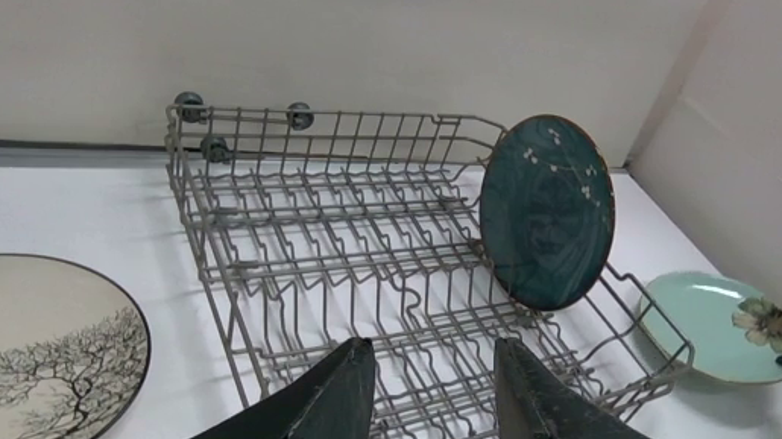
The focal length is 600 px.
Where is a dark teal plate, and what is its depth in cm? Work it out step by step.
Pixel: (545, 196)
Opposite edges: (547, 116), (547, 310)
Span in pixels = 310 - 116 = 194 px
Actual span ≈ 20.6 cm
Distance from the camera = focal length × actual span / span in pixels = 600 × 20.6 / 194 = 63.7 cm
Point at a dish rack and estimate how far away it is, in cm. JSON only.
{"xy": [330, 221], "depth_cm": 69.2}
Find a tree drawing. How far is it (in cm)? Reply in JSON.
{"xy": [66, 386], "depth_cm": 44.9}
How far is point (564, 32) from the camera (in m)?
0.821
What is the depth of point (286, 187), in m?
0.704
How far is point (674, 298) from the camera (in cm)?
78.7
